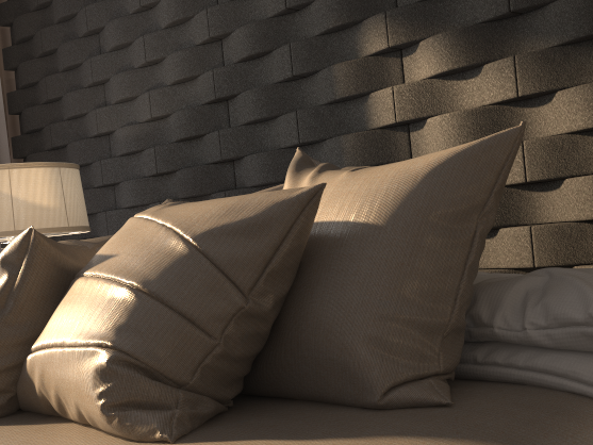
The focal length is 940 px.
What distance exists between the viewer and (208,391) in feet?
5.28

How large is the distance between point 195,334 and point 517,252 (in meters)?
0.93

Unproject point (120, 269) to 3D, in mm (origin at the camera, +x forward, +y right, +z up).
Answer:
(1673, -308, -84)

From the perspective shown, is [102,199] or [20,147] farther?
[20,147]

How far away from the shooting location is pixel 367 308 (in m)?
1.59

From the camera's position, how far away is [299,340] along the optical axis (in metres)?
1.67

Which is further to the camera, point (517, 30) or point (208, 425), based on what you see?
point (517, 30)

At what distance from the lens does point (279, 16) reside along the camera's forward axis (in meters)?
2.85

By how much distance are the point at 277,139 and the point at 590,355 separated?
1527mm

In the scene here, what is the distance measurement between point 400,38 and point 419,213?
922mm

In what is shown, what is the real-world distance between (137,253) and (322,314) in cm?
35

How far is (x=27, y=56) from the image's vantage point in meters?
4.21

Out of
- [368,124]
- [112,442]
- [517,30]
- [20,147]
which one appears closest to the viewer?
[112,442]

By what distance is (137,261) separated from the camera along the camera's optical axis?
1667 mm

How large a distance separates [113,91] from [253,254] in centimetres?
214

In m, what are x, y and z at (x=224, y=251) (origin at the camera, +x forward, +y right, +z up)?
(1.63, -0.12, -0.05)

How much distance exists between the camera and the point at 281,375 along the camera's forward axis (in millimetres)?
1712

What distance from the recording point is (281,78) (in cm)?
283

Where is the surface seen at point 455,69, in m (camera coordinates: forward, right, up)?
(2.30, 0.39, 0.38)

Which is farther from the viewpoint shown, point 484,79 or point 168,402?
point 484,79

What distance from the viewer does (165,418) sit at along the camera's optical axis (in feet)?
4.91

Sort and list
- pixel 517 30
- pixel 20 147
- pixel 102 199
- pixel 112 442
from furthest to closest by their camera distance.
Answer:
pixel 20 147, pixel 102 199, pixel 517 30, pixel 112 442

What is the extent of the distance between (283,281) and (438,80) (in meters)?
0.93
